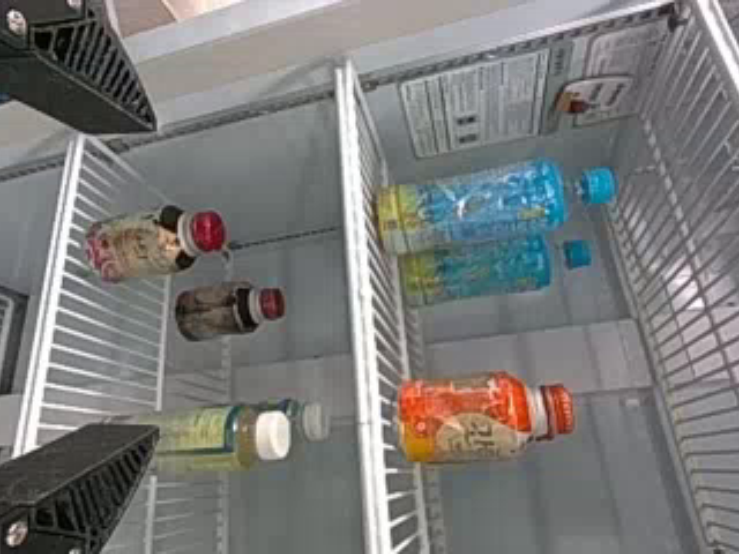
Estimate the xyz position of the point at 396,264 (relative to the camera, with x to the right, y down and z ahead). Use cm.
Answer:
(2.7, -1.4, 54.1)

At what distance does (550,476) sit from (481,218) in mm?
372

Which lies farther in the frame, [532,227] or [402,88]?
[402,88]

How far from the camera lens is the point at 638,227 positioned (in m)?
0.623

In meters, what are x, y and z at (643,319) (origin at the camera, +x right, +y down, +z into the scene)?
(0.332, 0.052, 0.629)

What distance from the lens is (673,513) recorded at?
1.937 ft

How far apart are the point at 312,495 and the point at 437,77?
1.759 ft

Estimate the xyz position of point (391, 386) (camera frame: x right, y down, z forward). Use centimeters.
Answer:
(1.7, 8.8, 40.4)

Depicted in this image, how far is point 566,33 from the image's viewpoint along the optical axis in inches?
17.82

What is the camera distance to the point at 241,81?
1.539ft

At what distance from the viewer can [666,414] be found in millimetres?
610

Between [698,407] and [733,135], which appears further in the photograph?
[698,407]

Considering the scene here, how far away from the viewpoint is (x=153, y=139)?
0.528 meters

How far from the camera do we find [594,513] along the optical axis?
60.8 cm

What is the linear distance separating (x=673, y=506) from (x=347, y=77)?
0.592 m

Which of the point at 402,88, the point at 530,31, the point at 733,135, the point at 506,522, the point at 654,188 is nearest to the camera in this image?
the point at 733,135

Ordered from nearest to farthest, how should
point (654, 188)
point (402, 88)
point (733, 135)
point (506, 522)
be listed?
point (733, 135) → point (402, 88) → point (654, 188) → point (506, 522)

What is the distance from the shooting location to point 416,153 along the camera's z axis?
0.600m

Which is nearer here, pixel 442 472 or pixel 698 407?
pixel 698 407

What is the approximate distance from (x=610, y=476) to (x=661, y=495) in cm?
5.4

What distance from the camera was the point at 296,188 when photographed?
2.129ft

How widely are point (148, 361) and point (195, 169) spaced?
0.231 meters

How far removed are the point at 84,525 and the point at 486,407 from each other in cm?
30.0
